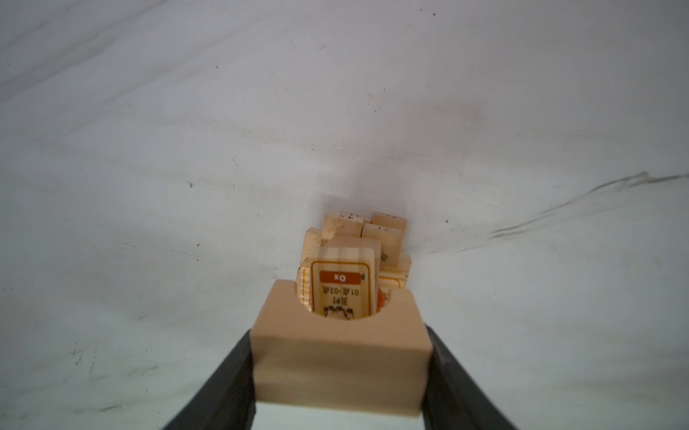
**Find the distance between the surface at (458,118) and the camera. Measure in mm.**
It's roughly 169 mm from the lens.

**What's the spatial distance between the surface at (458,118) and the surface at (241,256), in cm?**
20.4 cm or so.

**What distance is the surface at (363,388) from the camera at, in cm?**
Its depth is about 8.1 cm.

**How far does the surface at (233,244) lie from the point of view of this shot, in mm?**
Depth: 217 mm.

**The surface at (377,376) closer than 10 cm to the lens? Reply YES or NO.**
YES

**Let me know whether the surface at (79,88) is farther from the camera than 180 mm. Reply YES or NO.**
YES

